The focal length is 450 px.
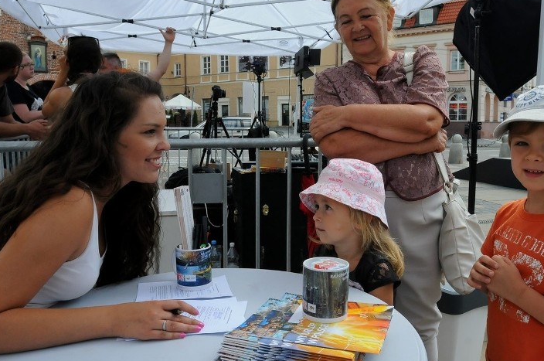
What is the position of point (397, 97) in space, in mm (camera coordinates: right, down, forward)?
(510, -335, 1795)

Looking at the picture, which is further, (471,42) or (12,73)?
(12,73)

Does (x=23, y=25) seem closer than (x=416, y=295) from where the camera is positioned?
No

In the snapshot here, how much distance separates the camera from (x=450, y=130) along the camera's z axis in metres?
31.4

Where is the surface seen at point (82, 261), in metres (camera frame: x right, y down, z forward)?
(-0.55, 0.23, 1.31)

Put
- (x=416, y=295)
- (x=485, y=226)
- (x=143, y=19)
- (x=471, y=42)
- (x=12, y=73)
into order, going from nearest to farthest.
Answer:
(x=416, y=295), (x=471, y=42), (x=12, y=73), (x=485, y=226), (x=143, y=19)

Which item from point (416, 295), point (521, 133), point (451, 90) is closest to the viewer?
point (521, 133)

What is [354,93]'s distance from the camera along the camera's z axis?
1829 millimetres

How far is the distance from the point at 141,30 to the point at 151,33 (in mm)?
753

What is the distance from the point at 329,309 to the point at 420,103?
3.21 feet

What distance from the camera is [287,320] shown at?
1.14m

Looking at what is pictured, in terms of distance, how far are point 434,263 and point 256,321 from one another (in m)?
0.98

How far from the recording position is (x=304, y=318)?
112cm

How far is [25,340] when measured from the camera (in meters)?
1.11

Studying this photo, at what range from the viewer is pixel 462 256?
5.69ft

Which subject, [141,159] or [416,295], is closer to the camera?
[141,159]

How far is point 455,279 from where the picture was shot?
1735 mm

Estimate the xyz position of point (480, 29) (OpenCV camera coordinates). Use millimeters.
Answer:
(1435, -1038, 3019)

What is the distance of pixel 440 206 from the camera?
5.88 ft

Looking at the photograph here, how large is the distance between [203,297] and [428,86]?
1.15 metres

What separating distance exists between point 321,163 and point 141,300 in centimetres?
169

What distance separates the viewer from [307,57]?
17.1ft

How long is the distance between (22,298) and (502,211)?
61.3 inches
